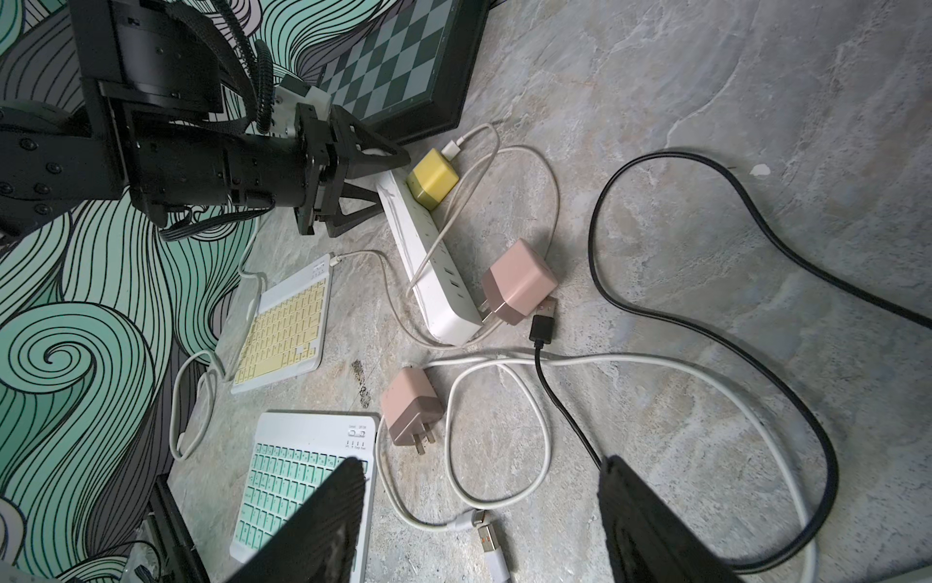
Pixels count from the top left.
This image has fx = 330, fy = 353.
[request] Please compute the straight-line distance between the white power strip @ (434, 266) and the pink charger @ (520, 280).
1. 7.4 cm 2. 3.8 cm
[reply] 1. 7.4 cm
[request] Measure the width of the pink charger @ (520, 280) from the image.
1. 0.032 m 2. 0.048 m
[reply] 2. 0.048 m
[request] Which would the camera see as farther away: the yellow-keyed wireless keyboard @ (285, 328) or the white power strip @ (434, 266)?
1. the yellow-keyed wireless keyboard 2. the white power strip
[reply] 1. the yellow-keyed wireless keyboard
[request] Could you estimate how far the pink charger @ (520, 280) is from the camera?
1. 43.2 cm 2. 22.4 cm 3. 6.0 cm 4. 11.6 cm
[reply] 2. 22.4 cm
